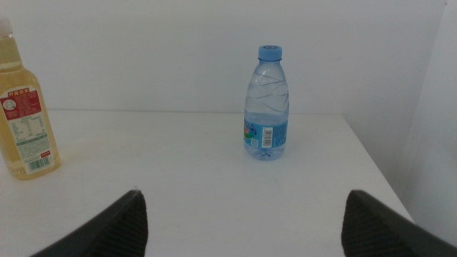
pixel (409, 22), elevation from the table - 180 mm
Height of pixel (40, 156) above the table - 29 mm
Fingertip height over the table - 174 mm
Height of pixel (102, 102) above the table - 18 mm
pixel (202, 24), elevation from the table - 173 mm
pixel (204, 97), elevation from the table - 34 mm
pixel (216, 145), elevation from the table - 0 mm
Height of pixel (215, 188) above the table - 0 mm
